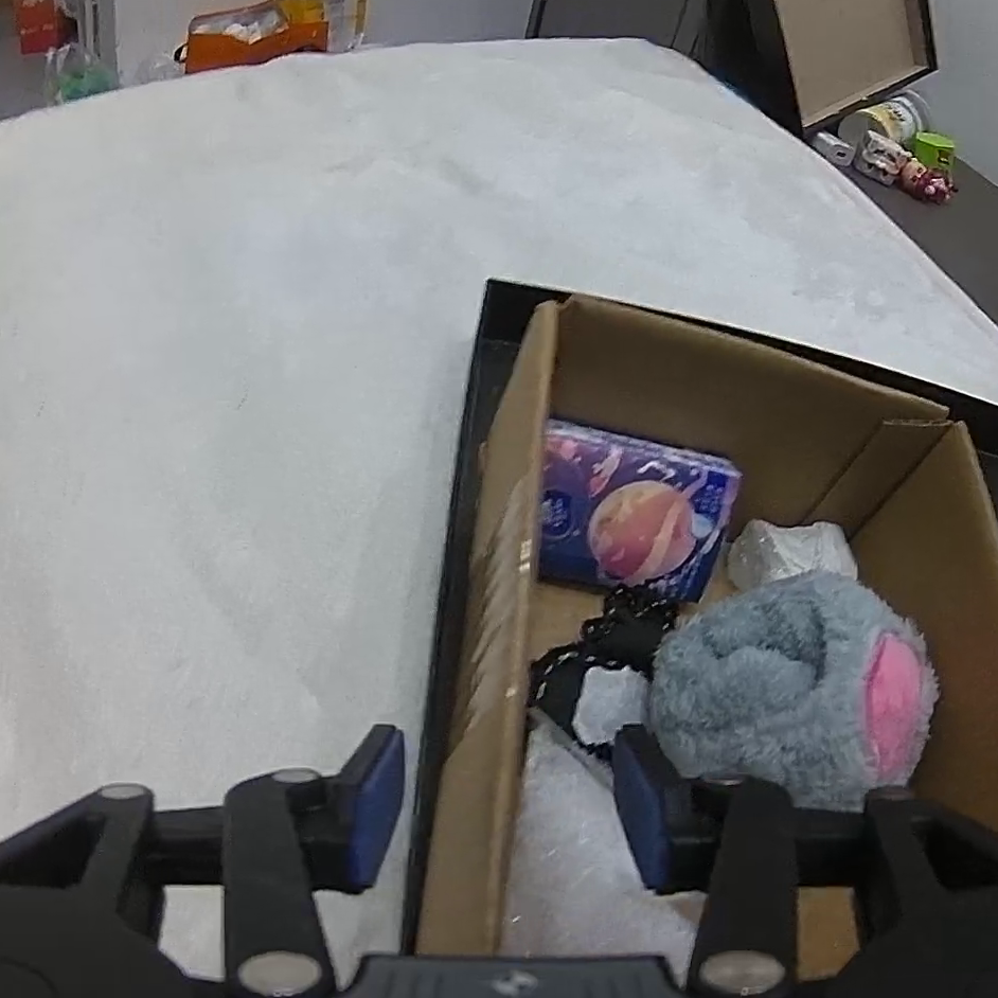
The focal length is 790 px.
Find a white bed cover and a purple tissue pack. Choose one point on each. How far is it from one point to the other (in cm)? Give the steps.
White bed cover: pixel (124, 505), depth ≈ 28.9 cm
Purple tissue pack: pixel (629, 511), depth ≈ 26.3 cm
Gap in the image plane ≈ 19.4 cm
Depth gap = 28.9 − 26.3 = 2.6 cm
Distance = √(gap in the image plane² + depth gap²) = √(19.4² + 2.6²) = 19.6 cm
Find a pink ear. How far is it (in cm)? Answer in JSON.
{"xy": [894, 673], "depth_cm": 20.4}
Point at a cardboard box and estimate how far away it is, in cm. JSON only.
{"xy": [824, 443], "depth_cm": 26.7}
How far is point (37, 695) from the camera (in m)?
0.239
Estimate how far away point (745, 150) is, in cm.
56.2
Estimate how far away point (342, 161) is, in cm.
45.8
